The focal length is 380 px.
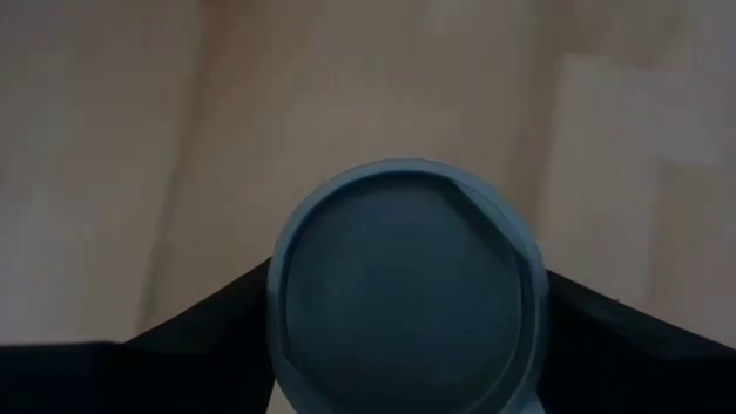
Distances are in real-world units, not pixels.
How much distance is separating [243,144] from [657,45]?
171 mm

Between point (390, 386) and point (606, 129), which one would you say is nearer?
point (390, 386)

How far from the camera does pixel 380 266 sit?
90 mm

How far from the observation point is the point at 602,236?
0.485 feet

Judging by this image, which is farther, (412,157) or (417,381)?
(412,157)

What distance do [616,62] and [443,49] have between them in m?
0.071

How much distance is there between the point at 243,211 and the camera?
0.142 m

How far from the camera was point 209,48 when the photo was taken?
145mm

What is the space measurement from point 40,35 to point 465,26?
0.161m

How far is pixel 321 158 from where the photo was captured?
0.144 metres

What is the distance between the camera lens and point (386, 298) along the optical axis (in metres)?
0.089

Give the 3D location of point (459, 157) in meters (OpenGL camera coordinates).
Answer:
(0.035, 0.019, -0.147)

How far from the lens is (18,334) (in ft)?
0.443

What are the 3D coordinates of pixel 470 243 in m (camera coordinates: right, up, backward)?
(0.024, -0.009, -0.090)

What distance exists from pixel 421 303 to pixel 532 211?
8.0cm

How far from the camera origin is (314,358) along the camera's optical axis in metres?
0.086

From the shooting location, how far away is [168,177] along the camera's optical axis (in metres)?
0.141

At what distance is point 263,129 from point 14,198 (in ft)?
0.307

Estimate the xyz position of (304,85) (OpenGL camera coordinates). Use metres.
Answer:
(-0.024, 0.047, -0.146)

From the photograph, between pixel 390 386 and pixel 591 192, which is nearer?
pixel 390 386

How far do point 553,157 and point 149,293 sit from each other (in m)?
0.162
